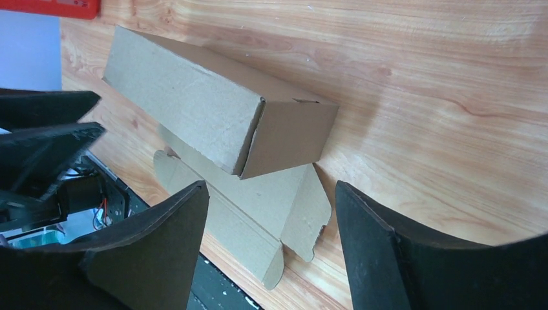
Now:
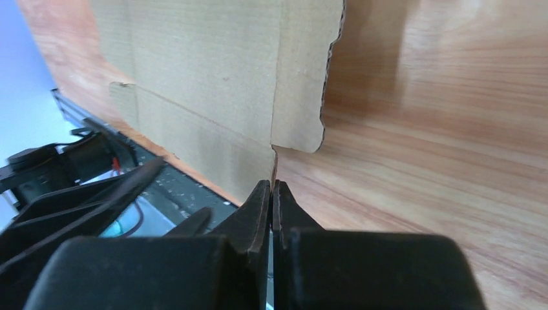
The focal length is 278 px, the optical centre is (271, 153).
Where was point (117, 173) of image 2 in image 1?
[103, 213]
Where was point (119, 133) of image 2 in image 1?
[118, 179]
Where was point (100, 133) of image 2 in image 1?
[98, 174]
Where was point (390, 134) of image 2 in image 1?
[328, 245]
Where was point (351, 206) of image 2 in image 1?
[299, 282]
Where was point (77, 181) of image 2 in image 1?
[64, 212]
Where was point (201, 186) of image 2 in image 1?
hidden
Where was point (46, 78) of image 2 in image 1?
hidden
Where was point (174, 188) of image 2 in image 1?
hidden
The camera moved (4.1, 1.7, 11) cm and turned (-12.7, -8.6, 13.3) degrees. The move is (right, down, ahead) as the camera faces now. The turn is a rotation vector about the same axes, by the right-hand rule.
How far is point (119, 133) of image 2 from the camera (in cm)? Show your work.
Same point in image 1: (118, 179)
Lens distortion: small
Without the rotation = (118, 179) rotated by (12.7, 8.6, -13.3) degrees = (172, 145)
Shift in x = 172 - 119 = 53 px
Pixels from centre = 172 - 271 = -99 px
Depth = (focal length * move right - pixels from centre * move ahead) / shift = (278 * 4.1 - (-99) * 11) / 53 = (1139.8 - (-1089)) / 53 = 2228.8 / 53 = 42.1 cm
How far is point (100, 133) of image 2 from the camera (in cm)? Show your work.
Same point in image 1: (98, 174)
Lens distortion: small
Without the rotation = (98, 174) rotated by (12.7, 8.6, -13.3) degrees = (154, 145)
Shift in x = 154 - 100 = 54 px
Pixels from centre = 154 - 271 = -117 px
Depth = (focal length * move right - pixels from centre * move ahead) / shift = (278 * 4.1 - (-117) * 11) / 54 = (1139.8 - (-1287)) / 54 = 2426.8 / 54 = 44.9 cm
